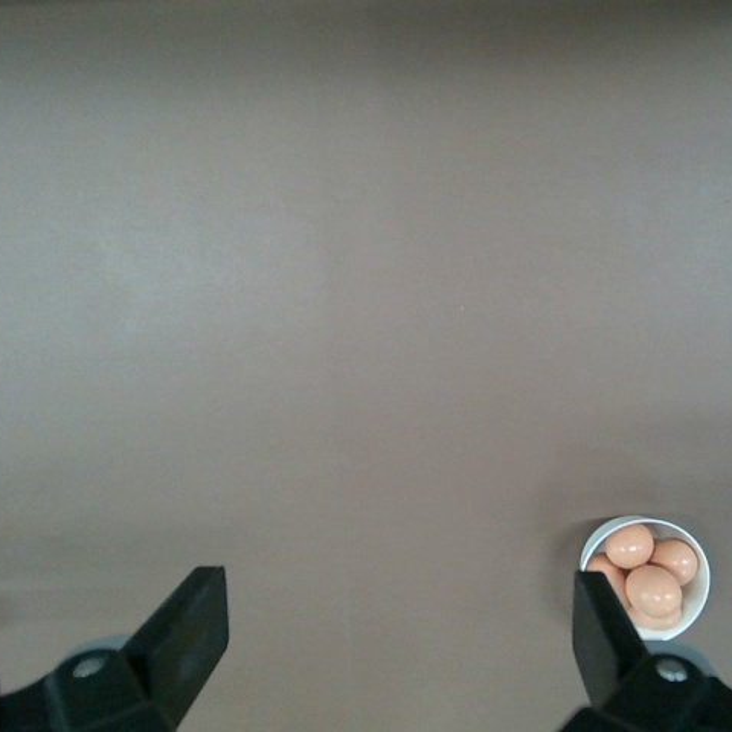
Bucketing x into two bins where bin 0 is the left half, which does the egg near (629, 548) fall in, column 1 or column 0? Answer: Column 1.
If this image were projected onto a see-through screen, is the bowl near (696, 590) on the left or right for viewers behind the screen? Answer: Left.
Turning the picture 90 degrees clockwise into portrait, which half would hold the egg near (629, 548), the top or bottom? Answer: Bottom.
